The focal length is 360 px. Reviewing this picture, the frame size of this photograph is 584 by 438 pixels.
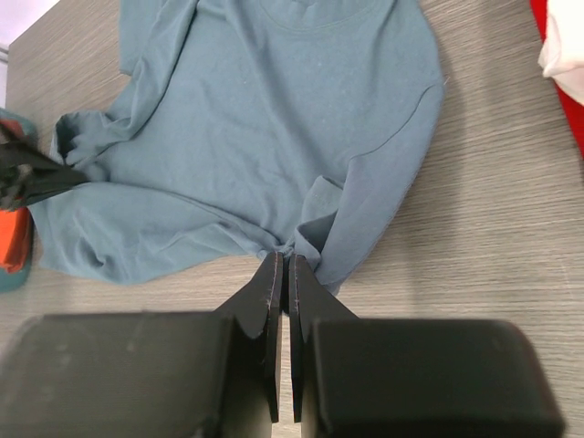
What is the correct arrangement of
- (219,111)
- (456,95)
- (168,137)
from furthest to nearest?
(168,137) > (219,111) > (456,95)

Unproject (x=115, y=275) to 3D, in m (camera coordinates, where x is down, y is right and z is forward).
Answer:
(0.073, -0.229, 0.456)

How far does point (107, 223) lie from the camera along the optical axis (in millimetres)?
479

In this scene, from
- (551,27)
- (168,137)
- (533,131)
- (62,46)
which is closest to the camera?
(551,27)

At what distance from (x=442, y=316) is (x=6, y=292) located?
2.379 ft

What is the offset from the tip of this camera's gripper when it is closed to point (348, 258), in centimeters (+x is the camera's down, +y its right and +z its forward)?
(0.7, 3.7, 7.3)

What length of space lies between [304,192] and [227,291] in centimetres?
12.9

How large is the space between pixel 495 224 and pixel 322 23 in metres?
0.230

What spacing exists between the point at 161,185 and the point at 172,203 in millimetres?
31

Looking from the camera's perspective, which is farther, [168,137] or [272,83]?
[168,137]

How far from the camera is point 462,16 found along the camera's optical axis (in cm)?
26.1

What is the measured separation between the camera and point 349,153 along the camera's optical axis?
11.74 inches

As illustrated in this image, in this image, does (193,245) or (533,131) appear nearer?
(533,131)

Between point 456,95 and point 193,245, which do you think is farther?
point 193,245

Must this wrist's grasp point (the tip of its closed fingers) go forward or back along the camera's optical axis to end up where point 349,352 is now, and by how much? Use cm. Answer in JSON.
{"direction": "back", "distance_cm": 11.3}

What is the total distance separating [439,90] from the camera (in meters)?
0.260

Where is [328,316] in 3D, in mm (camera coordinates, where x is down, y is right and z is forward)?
(23, 8, 82)

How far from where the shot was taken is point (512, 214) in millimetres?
233

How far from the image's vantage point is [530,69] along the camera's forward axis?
0.235 meters

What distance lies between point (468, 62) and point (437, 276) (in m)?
0.156

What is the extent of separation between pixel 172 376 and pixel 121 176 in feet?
1.622

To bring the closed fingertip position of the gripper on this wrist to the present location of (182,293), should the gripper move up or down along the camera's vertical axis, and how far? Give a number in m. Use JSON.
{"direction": "down", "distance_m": 0.064}

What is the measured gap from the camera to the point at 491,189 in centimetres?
24.1

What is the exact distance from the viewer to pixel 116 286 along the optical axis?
45.8 centimetres

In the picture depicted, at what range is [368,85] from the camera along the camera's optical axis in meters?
0.296

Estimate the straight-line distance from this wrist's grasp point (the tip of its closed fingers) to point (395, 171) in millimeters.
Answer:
140

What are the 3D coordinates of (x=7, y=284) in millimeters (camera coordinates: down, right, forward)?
(109, -472, 584)
